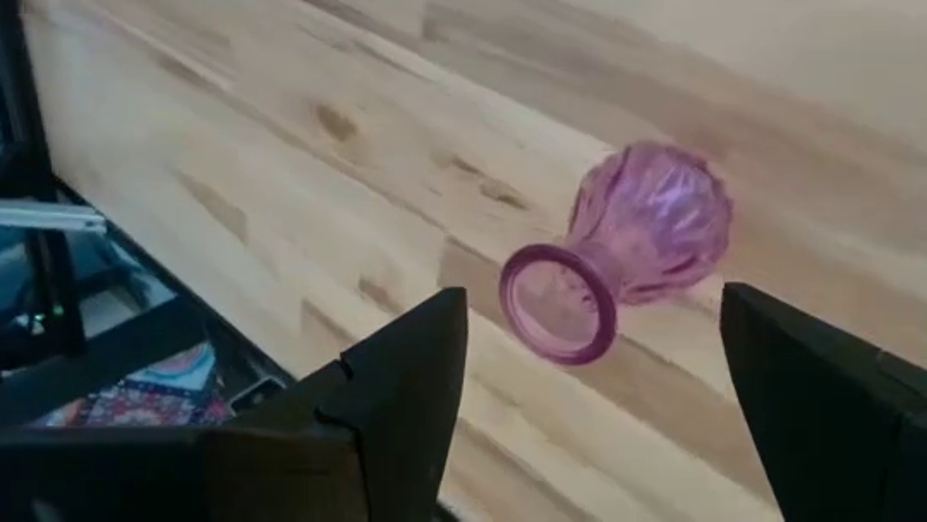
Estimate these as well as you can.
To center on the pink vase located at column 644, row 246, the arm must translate right.
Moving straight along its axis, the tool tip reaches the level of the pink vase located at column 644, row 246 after 70 mm.
